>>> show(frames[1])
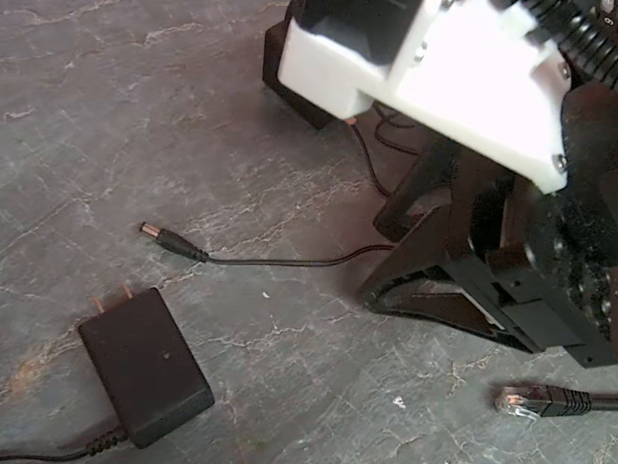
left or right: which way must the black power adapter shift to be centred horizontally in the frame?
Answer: right
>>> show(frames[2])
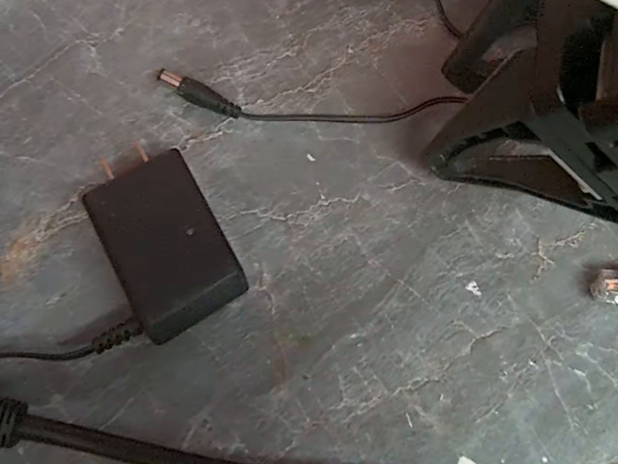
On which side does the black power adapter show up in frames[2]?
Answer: left
